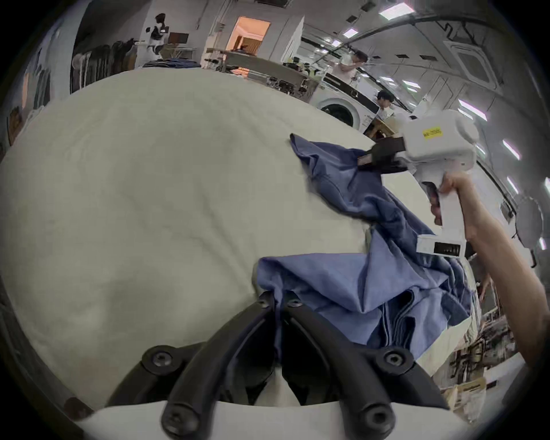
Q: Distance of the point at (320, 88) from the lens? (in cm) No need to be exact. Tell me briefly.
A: The point at (320, 88) lies at roughly 100 cm from the camera.
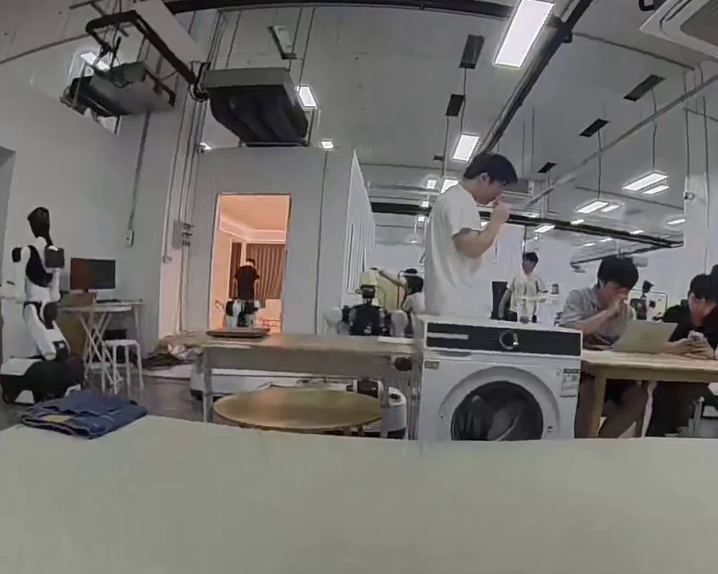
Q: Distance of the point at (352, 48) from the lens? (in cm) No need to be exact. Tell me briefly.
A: The point at (352, 48) lies at roughly 743 cm from the camera.
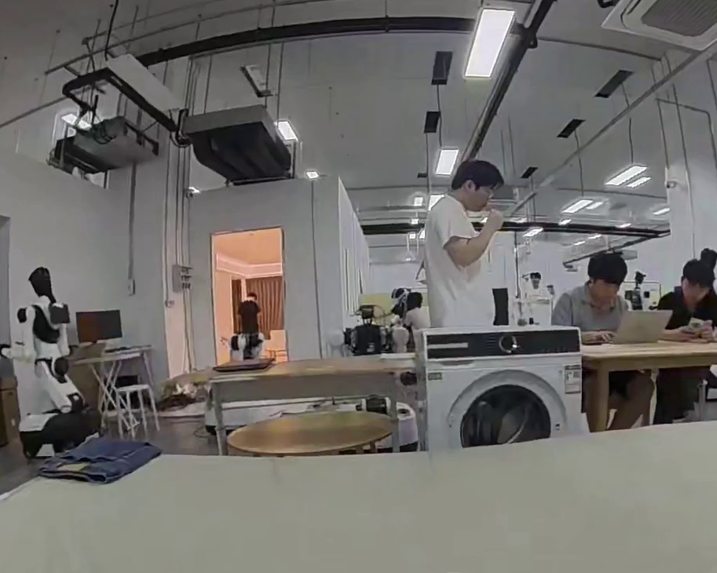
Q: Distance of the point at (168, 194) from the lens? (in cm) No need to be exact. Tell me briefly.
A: The point at (168, 194) lies at roughly 610 cm from the camera.
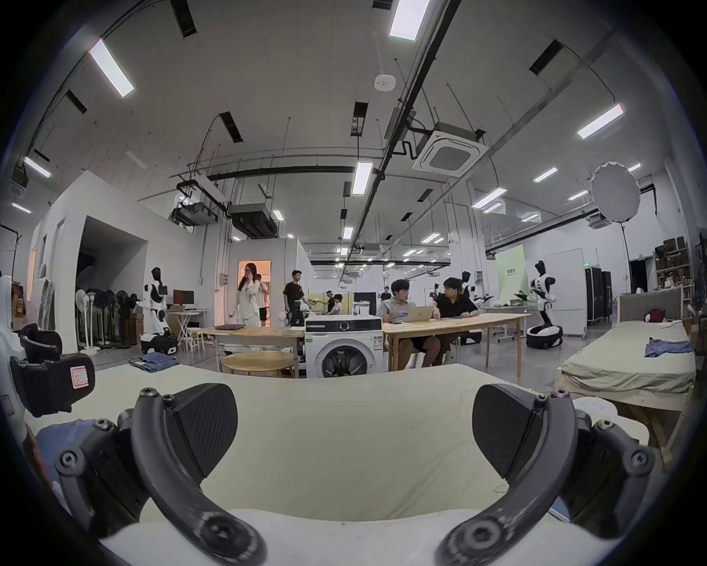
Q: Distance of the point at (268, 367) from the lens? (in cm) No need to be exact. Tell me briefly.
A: The point at (268, 367) lies at roughly 156 cm from the camera.
